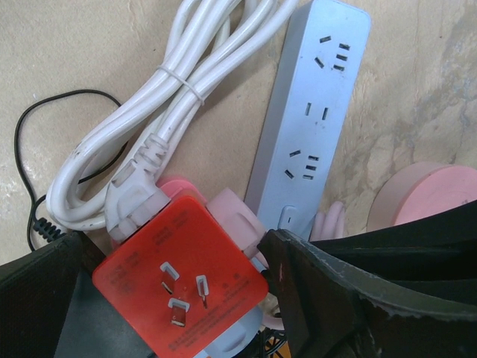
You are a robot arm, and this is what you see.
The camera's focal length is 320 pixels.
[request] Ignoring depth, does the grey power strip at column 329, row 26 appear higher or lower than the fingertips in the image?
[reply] higher
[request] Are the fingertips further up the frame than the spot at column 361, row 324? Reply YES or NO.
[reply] YES
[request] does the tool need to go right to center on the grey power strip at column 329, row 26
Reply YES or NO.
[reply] YES
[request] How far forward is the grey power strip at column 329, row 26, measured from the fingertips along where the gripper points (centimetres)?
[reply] 11.5
